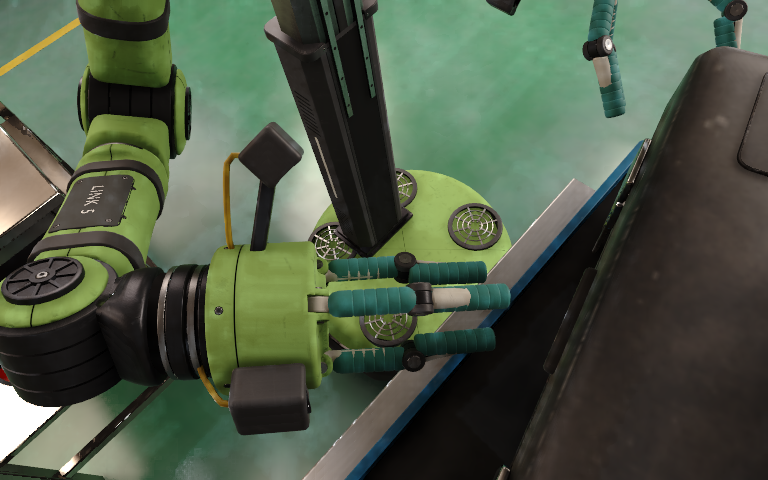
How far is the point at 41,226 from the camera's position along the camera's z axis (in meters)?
0.774

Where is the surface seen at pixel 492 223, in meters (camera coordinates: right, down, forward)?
(0.272, -0.041, 1.292)

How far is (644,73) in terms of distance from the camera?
1790 millimetres

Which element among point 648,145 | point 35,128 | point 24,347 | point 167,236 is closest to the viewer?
point 24,347

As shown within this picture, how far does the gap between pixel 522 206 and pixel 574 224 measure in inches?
45.74

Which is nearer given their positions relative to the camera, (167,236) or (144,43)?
(144,43)

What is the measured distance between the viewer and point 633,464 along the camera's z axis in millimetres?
215

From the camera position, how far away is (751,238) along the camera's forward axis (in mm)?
257

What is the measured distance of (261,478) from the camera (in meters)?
1.295

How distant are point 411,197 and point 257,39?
1.179 meters

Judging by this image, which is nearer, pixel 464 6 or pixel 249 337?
pixel 249 337

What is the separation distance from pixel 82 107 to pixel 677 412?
486mm

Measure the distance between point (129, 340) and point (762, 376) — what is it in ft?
0.963

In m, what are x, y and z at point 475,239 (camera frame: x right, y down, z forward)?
(0.228, -0.001, 1.284)

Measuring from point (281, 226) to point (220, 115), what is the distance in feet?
1.868

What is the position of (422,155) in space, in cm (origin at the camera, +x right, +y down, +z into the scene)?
(12.9, -28.3, 172.5)

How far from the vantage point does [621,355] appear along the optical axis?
0.237 metres

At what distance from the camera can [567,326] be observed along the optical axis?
29.1cm

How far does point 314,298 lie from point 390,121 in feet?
5.298

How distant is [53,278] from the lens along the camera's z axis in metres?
0.261

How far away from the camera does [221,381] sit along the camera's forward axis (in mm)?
259

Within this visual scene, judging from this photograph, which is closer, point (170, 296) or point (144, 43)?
point (170, 296)

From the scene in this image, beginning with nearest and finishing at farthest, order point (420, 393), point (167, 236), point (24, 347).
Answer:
point (24, 347)
point (420, 393)
point (167, 236)
